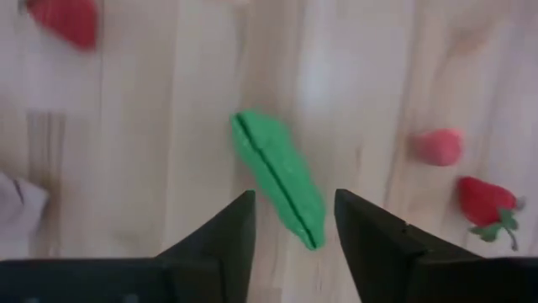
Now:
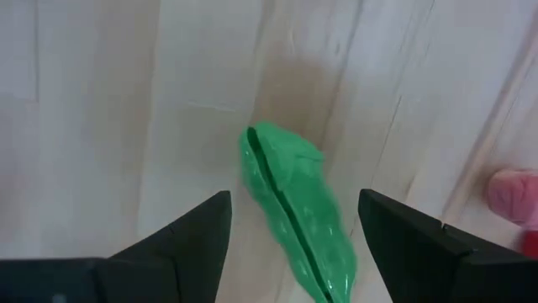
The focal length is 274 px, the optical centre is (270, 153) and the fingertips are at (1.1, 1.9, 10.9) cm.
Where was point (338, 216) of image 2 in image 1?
[308, 171]
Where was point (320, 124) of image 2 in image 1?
[286, 109]
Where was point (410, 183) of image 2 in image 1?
[360, 151]
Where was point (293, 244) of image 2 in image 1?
[281, 199]
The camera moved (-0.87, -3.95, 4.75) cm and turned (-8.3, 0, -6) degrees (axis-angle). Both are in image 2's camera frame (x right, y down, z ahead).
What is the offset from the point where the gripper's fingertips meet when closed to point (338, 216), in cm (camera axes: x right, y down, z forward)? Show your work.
In image 1: (308, 171)
Lens distortion: small
Without the rotation = (308, 171) rotated by (8.3, 0, 6) degrees = (308, 135)
Shift in y = 135 − 216 = -81 px
Pixels from centre = 135 − 153 = -18 px
Depth = (focal length × move down − pixels from centre × move ahead) ÷ shift = (274 × (-3.95) − (-18) × 4.75) ÷ (-81) = (-1082.3 − (-85.5)) ÷ (-81) = -996.8 ÷ (-81) = 12.3 cm
Right of the camera = (x − centre x) × depth ÷ focal length = (338 − 270) × 12.3 ÷ 274 = 3.1 cm
Down from the camera = (y − centre y) × depth ÷ focal length = (216 − 153) × 12.3 ÷ 274 = 2.8 cm
From the fingertips = (right, down, depth) − fingertips = (3.1, 2.8, 12.3) − (1.1, 1.9, 10.9) = (2.0, 0.9, 1.4) cm
If I closed now, would that point be between the fingertips? maybe
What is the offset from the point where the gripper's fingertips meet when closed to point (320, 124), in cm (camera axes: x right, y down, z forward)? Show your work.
In image 1: (286, 109)
Lens distortion: small
Without the rotation = (286, 109) rotated by (8.3, 0, 6) degrees = (293, 69)
Shift in y = 69 − 124 = -55 px
Pixels from centre = 69 − 153 = -84 px
Depth = (focal length × move down − pixels from centre × move ahead) ÷ shift = (274 × (-3.95) − (-84) × 4.75) ÷ (-55) = (-1082.3 − (-399)) ÷ (-55) = -683.3 ÷ (-55) = 12.4 cm
Right of the camera = (x − centre x) × depth ÷ focal length = (320 − 270) × 12.4 ÷ 274 = 2.3 cm
Down from the camera = (y − centre y) × depth ÷ focal length = (124 − 153) × 12.4 ÷ 274 = -1.3 cm
From the fingertips = (right, down, depth) − fingertips = (2.3, -1.3, 12.4) − (1.1, 1.9, 10.9) = (1.2, -3.2, 1.5) cm
If I closed now, would that point be between the fingertips? no
